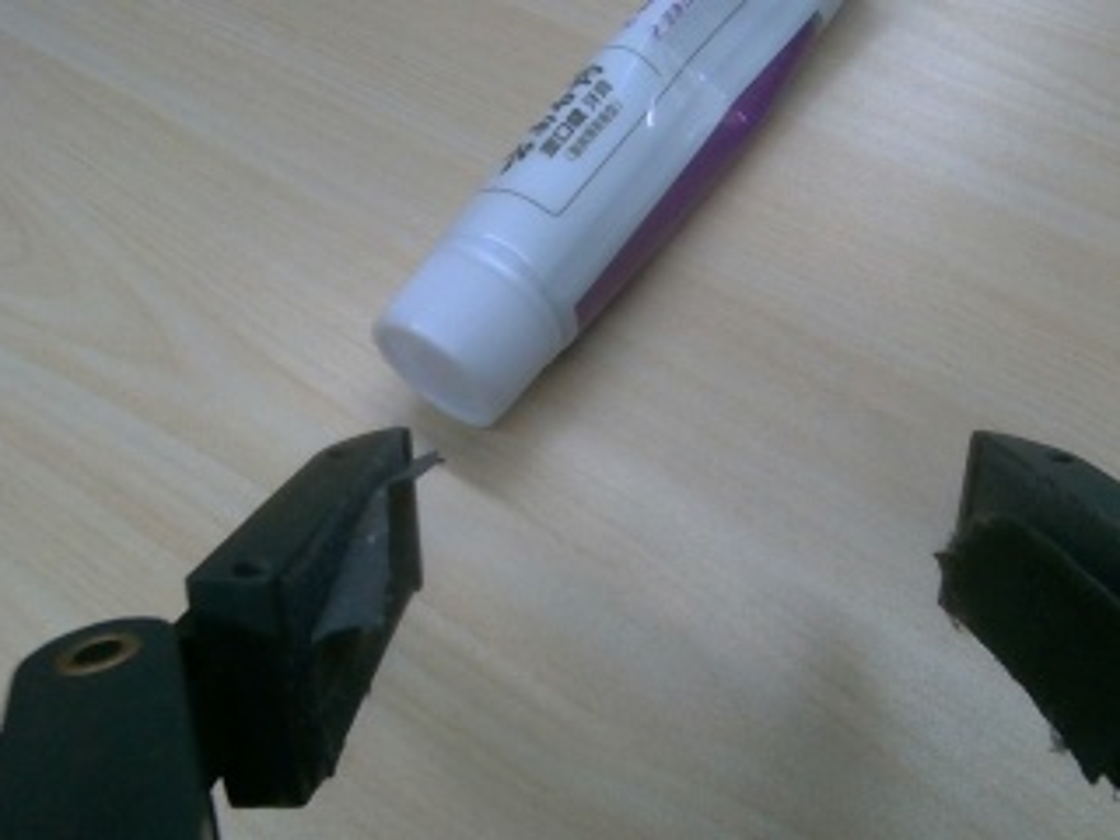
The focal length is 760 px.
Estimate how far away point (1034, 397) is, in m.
0.146
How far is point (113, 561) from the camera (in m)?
0.134
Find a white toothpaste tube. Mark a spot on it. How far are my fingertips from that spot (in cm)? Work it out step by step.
Where the fingertips would meet: pixel (674, 464), depth ≈ 11.2 cm
White toothpaste tube: pixel (617, 162), depth ≈ 13.9 cm
Ahead = object depth - fingertip depth = 13.9 - 11.2 = 2.7 cm
Right of the fingertips ≈ -0.8 cm
Down from the fingertips ≈ -5.3 cm
Total distance = sqrt(ahead^2 + right^2 + down^2) = sqrt(2.7^2 + (-0.8)^2 + (-5.3)^2) = 6.0 cm
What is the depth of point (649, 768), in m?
0.117
